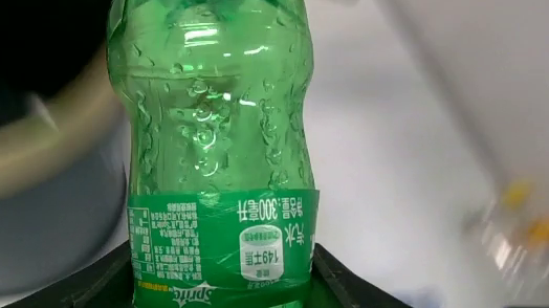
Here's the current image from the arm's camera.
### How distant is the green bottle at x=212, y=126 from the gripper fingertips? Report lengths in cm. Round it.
6 centimetres

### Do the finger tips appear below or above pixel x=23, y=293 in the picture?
above

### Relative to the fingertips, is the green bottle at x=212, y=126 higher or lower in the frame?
higher

